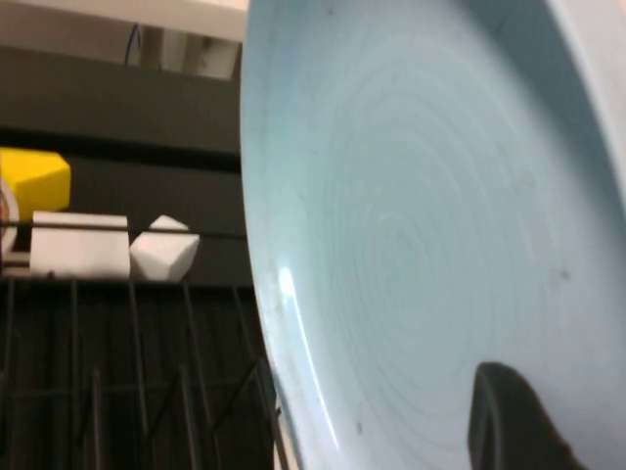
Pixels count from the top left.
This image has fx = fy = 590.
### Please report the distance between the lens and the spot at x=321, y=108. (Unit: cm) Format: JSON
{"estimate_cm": 20.7}

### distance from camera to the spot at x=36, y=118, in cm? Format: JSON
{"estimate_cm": 42.5}

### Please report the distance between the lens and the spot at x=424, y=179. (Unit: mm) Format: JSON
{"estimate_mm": 170}

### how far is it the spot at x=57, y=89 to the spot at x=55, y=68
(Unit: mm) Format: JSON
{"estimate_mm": 29}

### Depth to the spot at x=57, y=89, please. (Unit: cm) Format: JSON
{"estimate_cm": 45.3}

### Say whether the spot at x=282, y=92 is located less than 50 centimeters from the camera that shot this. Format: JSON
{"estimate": true}

